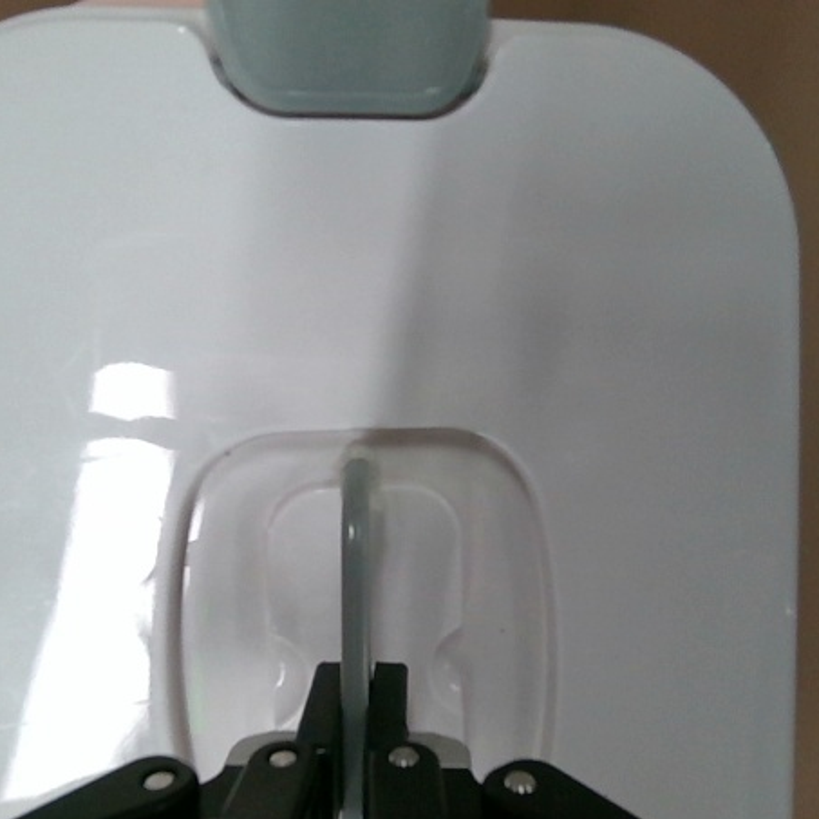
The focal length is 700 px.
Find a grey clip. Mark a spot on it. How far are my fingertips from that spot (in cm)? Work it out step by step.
Where the fingertips would meet: at (359, 706), depth ~ 16.4 cm
Grey clip: at (346, 53), depth ~ 17.9 cm
Ahead = object depth - fingertip depth = 17.9 - 16.4 = 1.5 cm
Right of the fingertips ~ -0.4 cm
Down from the fingertips ~ -16.2 cm
Straight-line distance = sqrt(ahead**2 + right**2 + down**2) = sqrt(1.5**2 + (-0.4)**2 + (-16.2)**2) = 16.3 cm
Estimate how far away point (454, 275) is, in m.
0.199
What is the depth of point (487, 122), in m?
0.192
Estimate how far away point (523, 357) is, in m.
0.203
